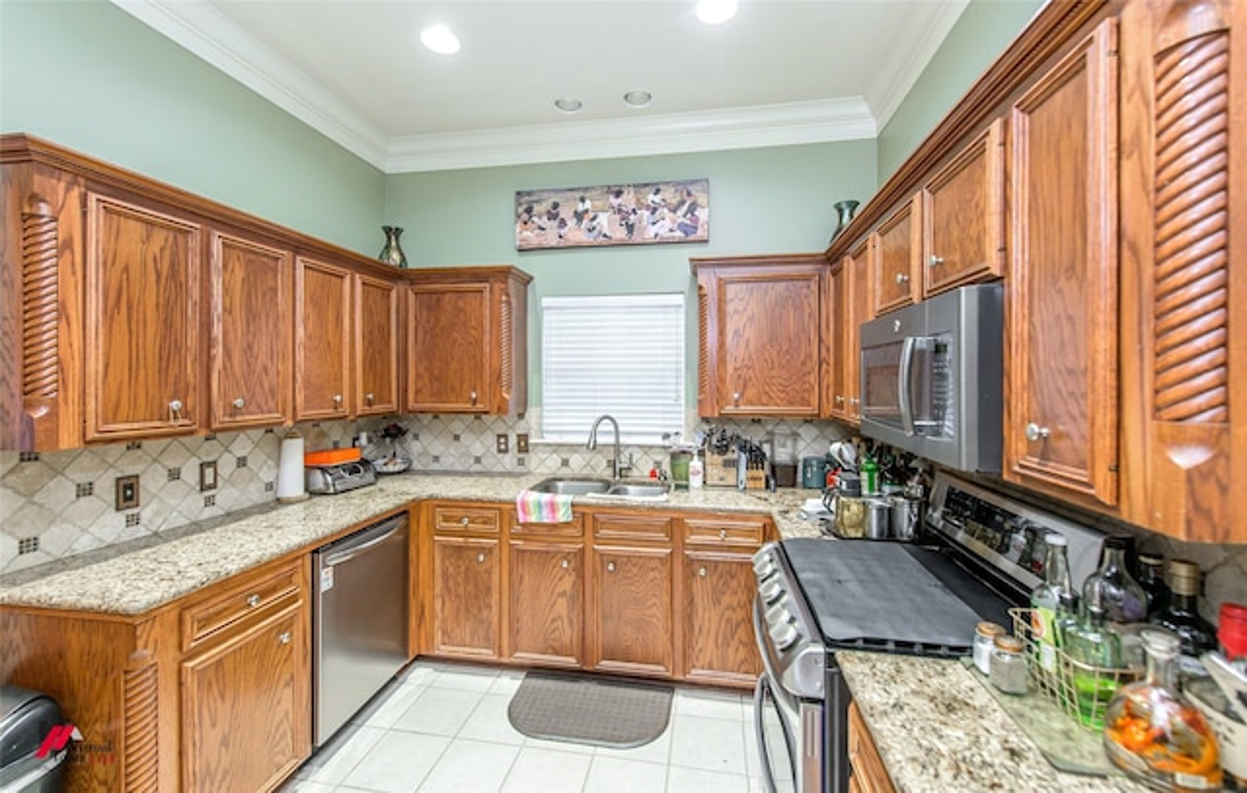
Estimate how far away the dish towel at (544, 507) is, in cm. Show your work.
Edge pixels: (516, 507), (572, 507)
True span ≈ 29.4 cm
Apparent span = 572 - 516 = 56 px
Focal length ≈ 520 px
Depth = focal length × true span / apparent span = 520 × 29.4 / 56 = 273.0 cm
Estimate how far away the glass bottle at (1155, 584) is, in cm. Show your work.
Edge pixels: (1149, 552), (1157, 612)
True span ≈ 12.4 cm
Apparent span = √((1157 - 1149)² + (612 - 552)²) = 61 px
Depth = focal length × true span / apparent span = 520 × 12.4 / 61 = 105.7 cm
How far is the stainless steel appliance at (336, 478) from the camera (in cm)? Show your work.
Edge pixels: (305, 482), (376, 473)
True span ≈ 38.7 cm
Apparent span = √((376 - 305)² + (482 - 473)²) = 72 px
Depth = focal length × true span / apparent span = 520 × 38.7 / 72 = 279.5 cm
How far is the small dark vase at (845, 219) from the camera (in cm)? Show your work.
Edge pixels: (838, 201), (835, 239)
True span ≈ 21.5 cm
Apparent span = √((838 - 835)² + (239 - 201)²) = 38 px
Depth = focal length × true span / apparent span = 520 × 21.5 / 38 = 294.2 cm
